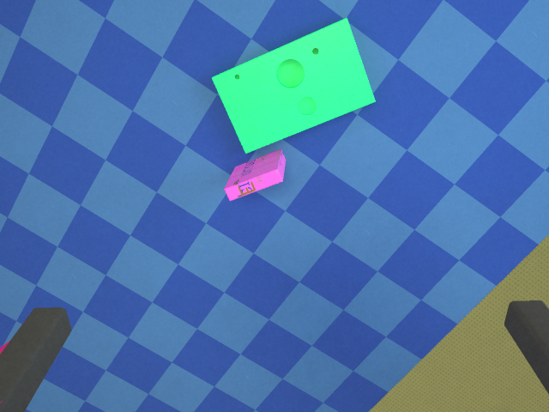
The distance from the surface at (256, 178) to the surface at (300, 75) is 10 centimeters.
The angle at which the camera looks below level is 69 degrees.
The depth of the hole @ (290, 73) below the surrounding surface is 1 centimeter.
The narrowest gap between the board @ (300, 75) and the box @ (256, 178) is 1 centimeter.
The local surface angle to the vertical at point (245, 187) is 89 degrees.
